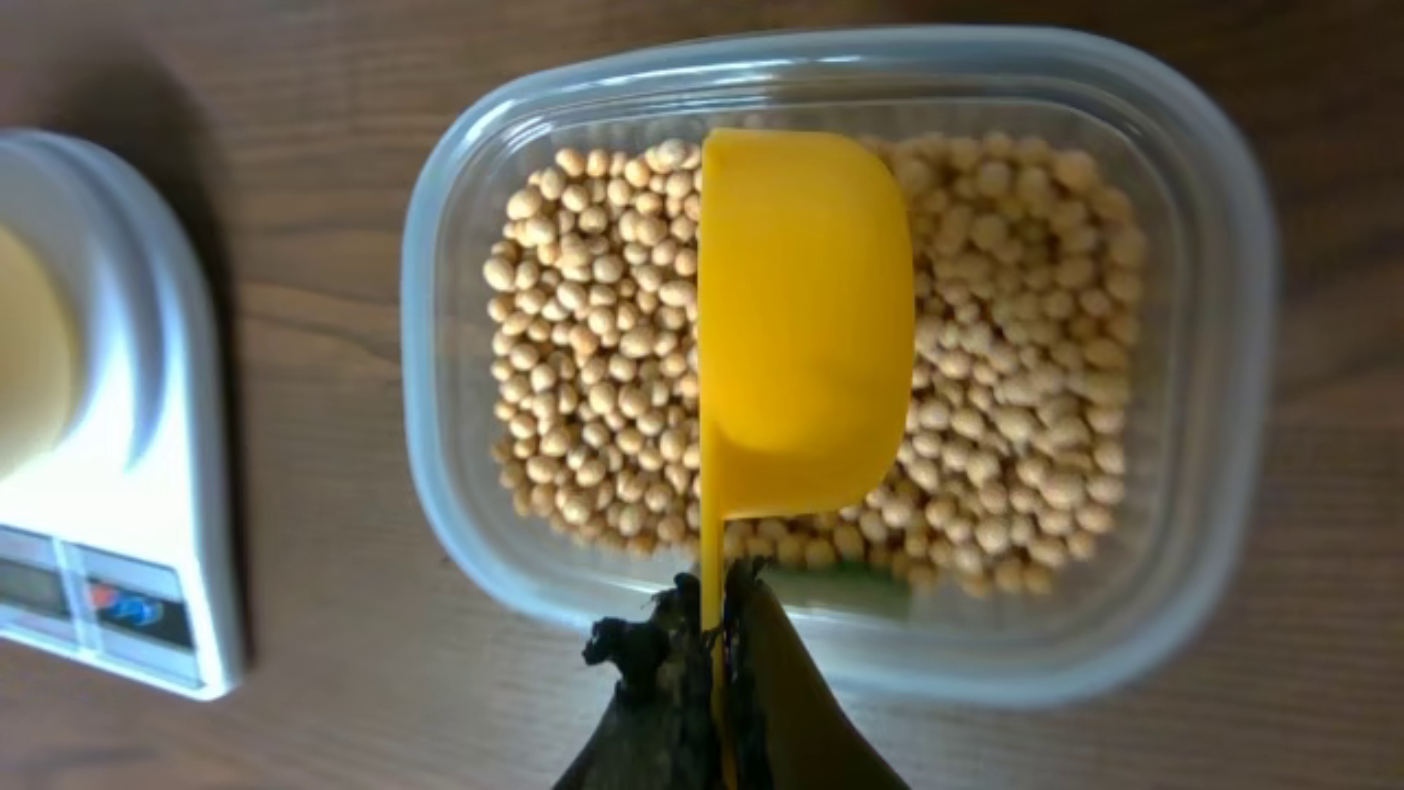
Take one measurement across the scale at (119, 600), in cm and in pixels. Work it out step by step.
True size ~ 21.2 cm
Edge pixels: (121, 161), (121, 674)
Size in pixels = 674 - 161 = 513 px
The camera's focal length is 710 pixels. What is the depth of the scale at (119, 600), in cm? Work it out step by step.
Distance from the camera = focal length * true size / size in pixels = 710 * 21.2 / 513 = 29.3 cm
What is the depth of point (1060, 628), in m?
0.127
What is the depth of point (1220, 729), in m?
0.179
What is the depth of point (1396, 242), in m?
0.156
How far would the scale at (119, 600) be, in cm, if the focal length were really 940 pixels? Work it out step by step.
Distance from the camera = focal length * true size / size in pixels = 940 * 21.2 / 513 = 38.8 cm
